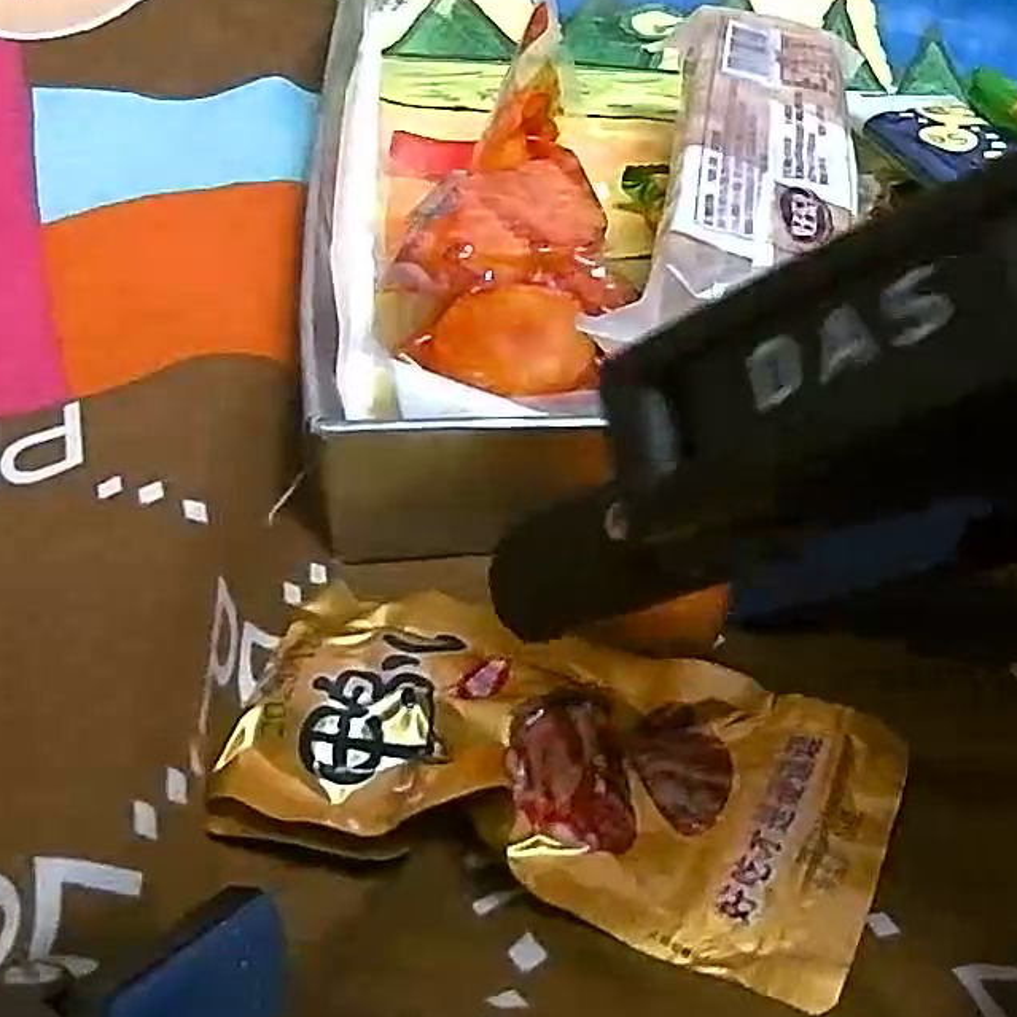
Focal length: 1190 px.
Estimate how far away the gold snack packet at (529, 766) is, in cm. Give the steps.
Real size ≈ 9.2 cm
Opposite edges: (266, 685), (878, 873)
Apparent size = √((878 − 266)² + (873 − 685)²) = 640 px
Distance from the camera = focal length × real size ÷ apparent size = 1190 × 9.2 ÷ 640 = 17.1 cm
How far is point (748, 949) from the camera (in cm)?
14.7
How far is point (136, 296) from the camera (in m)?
0.224
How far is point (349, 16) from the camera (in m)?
0.290
